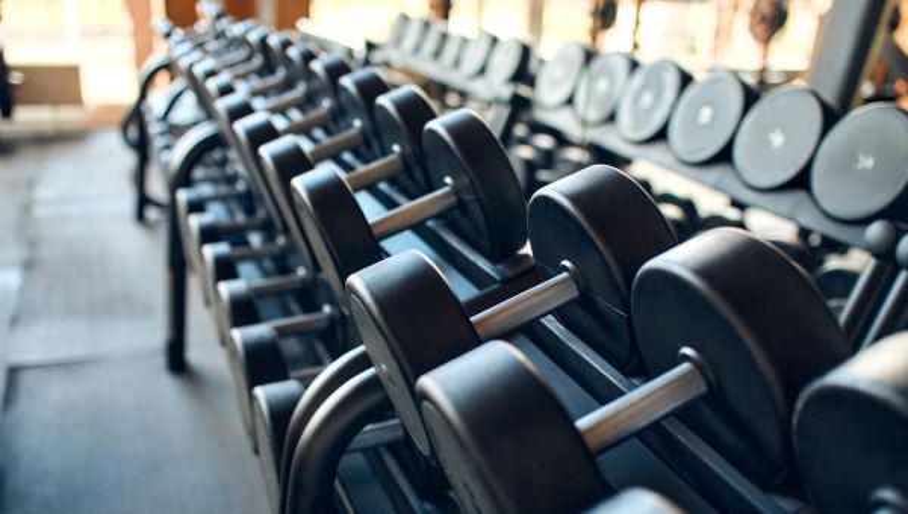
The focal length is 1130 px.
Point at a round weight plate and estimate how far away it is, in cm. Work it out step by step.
Position in the image: (737, 340)
Edges: (695, 238), (789, 470)
Apparent span = √((789 - 695)² + (470 - 238)²) = 250 px
Physical span ≈ 17.9 cm
Depth = focal length × physical span / apparent span = 1130 × 17.9 / 250 = 80.9 cm
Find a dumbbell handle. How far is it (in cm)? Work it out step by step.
Position in the image: (642, 407)
Edges: (583, 439), (702, 374)
Apparent span = √((702 - 583)² + (439 - 374)²) = 136 px
Physical span ≈ 10.0 cm
Depth = focal length × physical span / apparent span = 1130 × 10.0 / 136 = 83.1 cm
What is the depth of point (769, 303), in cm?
78.9
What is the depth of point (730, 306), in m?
0.784
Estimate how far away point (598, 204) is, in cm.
91.3
